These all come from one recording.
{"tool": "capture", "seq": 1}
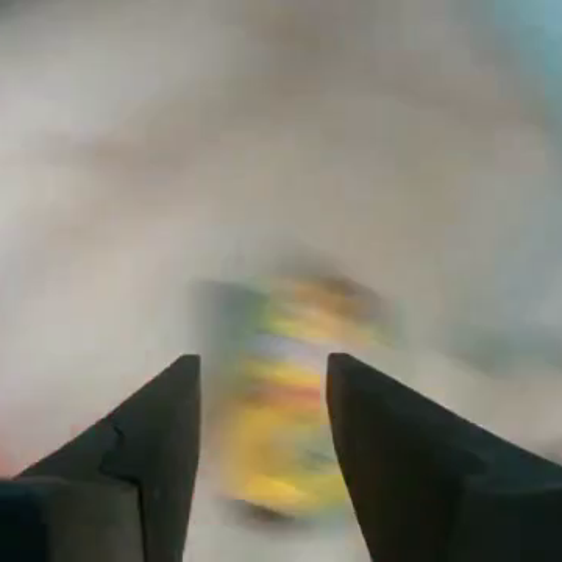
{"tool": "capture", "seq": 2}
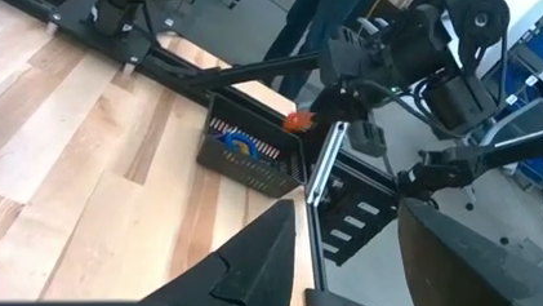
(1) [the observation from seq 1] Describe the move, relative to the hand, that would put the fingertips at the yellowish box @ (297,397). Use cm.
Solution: 2.3cm right, 7.1cm down, 10.3cm forward
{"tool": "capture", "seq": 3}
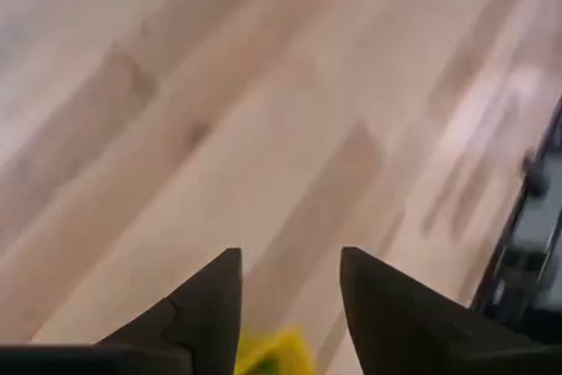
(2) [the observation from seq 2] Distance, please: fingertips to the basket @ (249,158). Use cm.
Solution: 44.6cm
